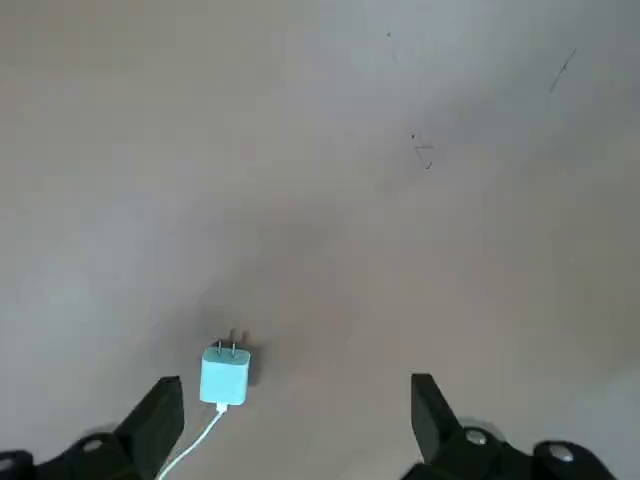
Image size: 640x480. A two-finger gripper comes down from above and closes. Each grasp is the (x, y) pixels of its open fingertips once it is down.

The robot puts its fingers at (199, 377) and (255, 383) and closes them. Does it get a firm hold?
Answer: Yes

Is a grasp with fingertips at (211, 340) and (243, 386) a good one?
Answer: No

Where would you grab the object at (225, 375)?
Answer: [[194, 367], [261, 372]]

